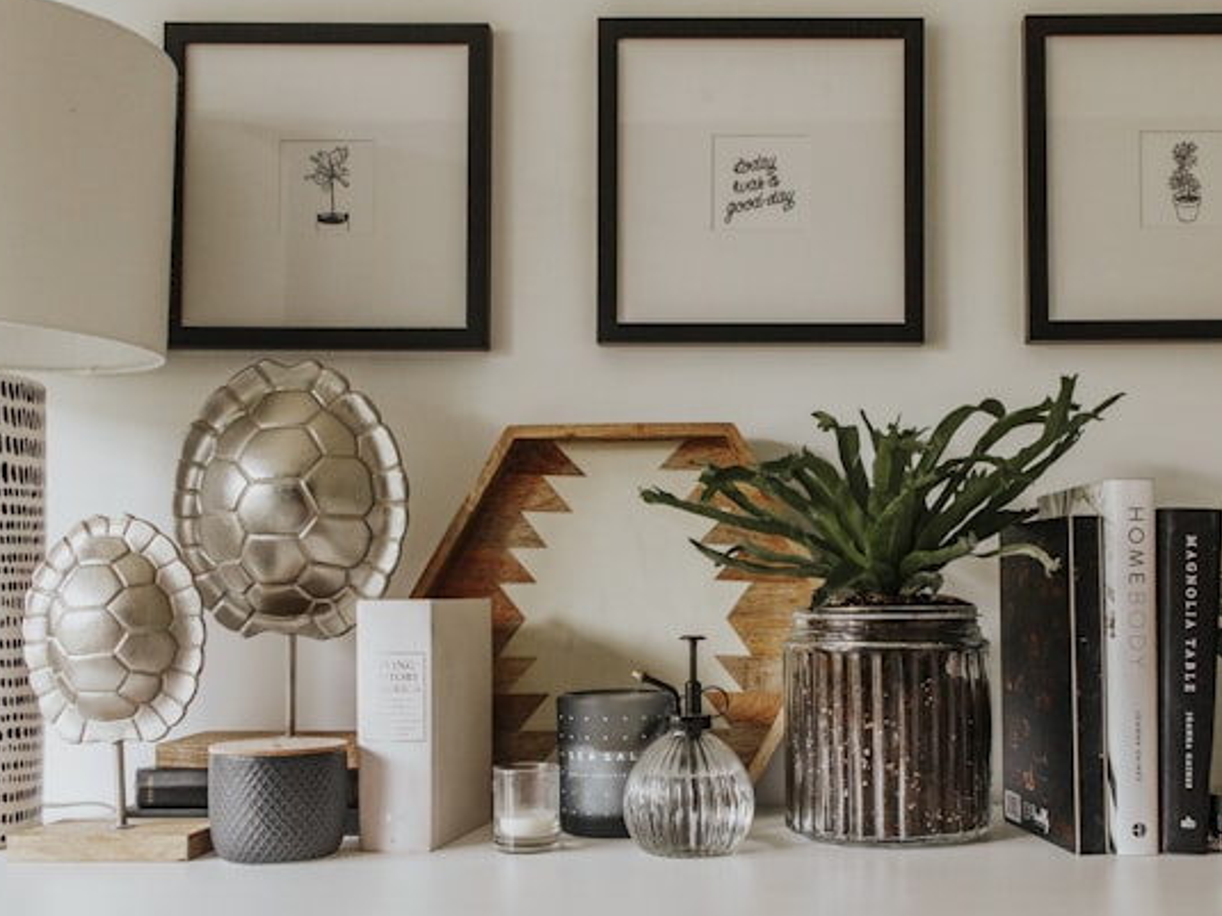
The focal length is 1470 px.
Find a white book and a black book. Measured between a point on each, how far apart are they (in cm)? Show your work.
White book: pixel (1124, 652), depth ≈ 104.5 cm
Black book: pixel (1186, 672), depth ≈ 104.5 cm
Difference in the image plane ≈ 4.6 cm
Depth difference = 104.5 - 104.5 = 0.0 cm
Distance = sqrt(difference in the image plane^2 + depth difference^2) = sqrt(4.6^2 + 0.0^2) = 4.6 cm
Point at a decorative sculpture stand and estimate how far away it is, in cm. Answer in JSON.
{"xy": [115, 675], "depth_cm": 102.8}
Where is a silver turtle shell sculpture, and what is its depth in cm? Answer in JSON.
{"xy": [291, 501], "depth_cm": 115.8}
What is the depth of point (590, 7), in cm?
130.0
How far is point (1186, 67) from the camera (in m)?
1.282
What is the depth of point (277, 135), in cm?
128.2
